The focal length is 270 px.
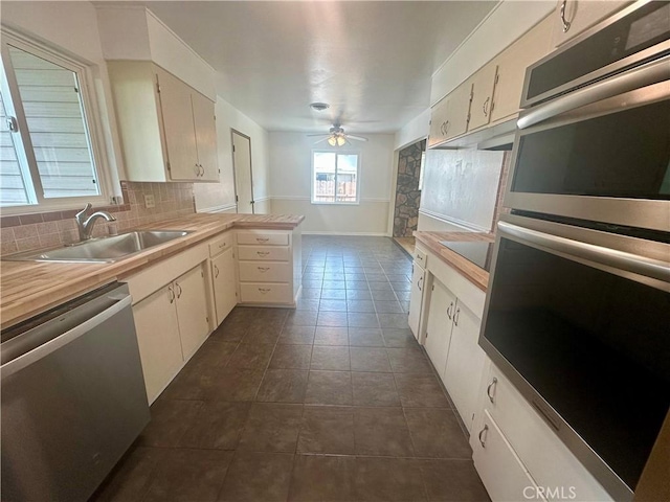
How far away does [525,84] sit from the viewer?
911mm

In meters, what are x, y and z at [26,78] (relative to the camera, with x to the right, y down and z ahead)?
(-1.82, -1.02, 1.59)

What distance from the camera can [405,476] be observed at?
129 centimetres

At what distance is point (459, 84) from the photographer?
209 cm

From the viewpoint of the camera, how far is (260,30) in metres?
1.99

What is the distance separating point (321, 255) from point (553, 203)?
433cm

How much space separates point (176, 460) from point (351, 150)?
626 cm

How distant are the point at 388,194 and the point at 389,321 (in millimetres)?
4490

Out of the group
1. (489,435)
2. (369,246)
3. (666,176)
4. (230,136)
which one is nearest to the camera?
(666,176)

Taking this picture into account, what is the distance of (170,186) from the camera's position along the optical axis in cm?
270

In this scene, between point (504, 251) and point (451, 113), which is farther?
point (451, 113)

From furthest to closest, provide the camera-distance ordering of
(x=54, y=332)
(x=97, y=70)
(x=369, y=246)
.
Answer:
(x=369, y=246) → (x=97, y=70) → (x=54, y=332)

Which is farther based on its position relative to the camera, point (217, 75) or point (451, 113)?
point (217, 75)

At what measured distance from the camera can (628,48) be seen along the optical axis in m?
0.61

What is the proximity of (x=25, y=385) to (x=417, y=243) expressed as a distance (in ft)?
7.56

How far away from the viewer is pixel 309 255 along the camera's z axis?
498cm

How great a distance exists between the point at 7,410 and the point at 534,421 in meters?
1.64

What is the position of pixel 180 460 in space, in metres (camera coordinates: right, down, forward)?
(-0.77, 1.05, 1.34)

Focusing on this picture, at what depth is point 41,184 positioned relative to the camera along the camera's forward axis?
161 centimetres

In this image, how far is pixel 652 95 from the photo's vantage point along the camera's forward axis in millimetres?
521

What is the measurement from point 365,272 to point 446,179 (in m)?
1.78

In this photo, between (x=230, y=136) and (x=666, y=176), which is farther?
(x=230, y=136)

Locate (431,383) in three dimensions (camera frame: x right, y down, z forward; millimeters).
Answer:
(681, 931, 1889)
